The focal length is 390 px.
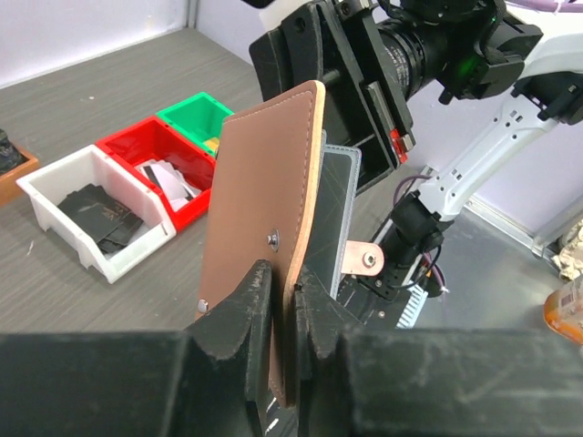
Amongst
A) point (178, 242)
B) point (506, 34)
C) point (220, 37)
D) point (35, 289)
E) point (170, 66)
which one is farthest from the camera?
point (220, 37)

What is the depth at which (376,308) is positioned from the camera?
64.1 centimetres

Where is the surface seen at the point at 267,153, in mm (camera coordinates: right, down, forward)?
(-9, -25, 150)

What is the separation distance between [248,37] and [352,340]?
107.2cm

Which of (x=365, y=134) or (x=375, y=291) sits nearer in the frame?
(x=365, y=134)

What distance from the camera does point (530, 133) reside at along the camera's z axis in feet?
1.64

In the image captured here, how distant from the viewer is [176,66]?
0.91 metres

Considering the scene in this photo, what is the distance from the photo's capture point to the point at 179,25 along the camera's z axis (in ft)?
3.41

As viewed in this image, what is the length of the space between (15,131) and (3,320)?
0.35 metres

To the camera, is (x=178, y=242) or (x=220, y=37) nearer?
(x=178, y=242)

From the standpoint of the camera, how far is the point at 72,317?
503 mm

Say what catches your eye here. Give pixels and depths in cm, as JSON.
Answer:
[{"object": "white bin", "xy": [46, 187], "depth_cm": 55.3}, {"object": "card holder", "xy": [265, 182], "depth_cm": 14.8}]

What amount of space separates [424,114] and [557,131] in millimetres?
252

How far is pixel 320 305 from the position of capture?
0.10 m

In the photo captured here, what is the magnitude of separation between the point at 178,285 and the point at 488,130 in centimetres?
48.6

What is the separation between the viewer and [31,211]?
0.58 m

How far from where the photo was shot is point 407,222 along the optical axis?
2.041 ft

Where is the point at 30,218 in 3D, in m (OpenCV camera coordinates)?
(-0.385, -0.001, 0.571)
